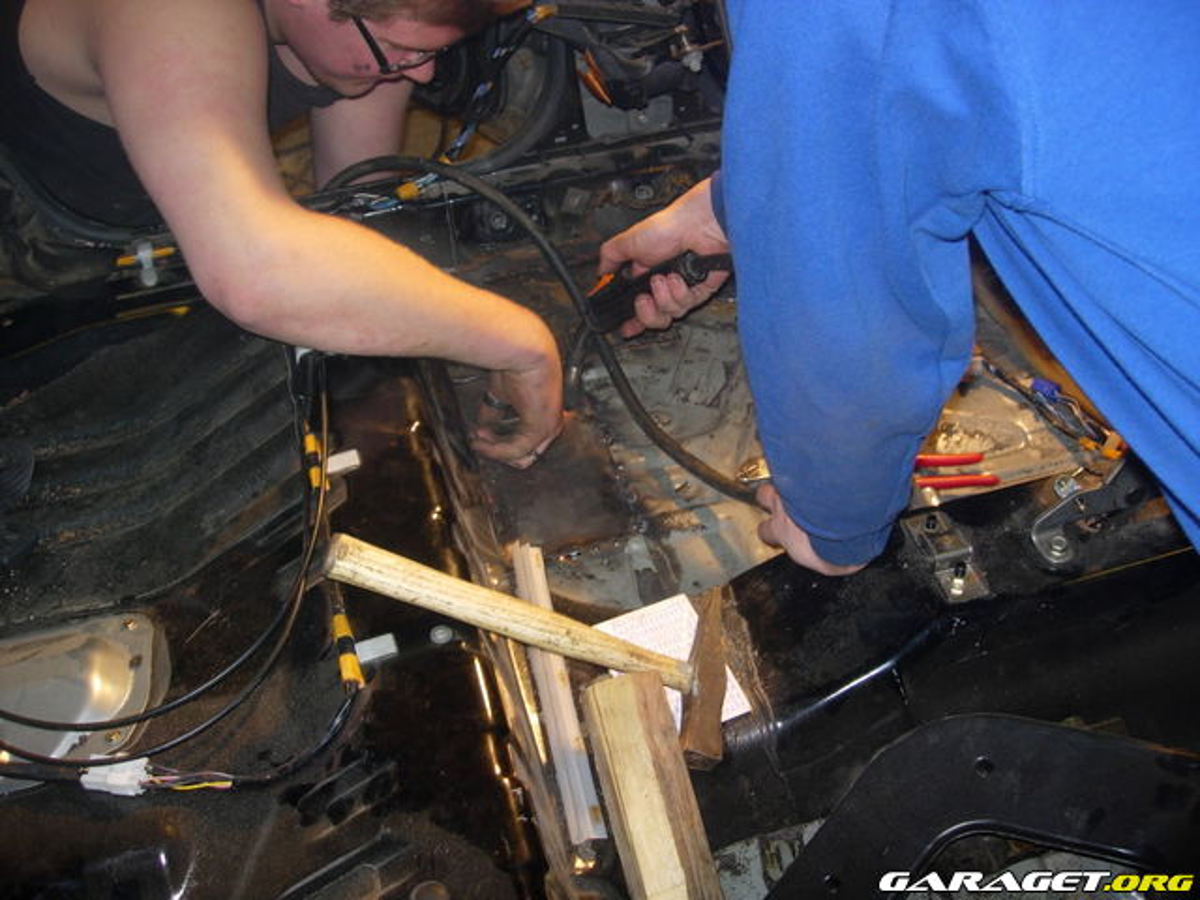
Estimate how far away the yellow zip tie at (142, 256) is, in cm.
130.6
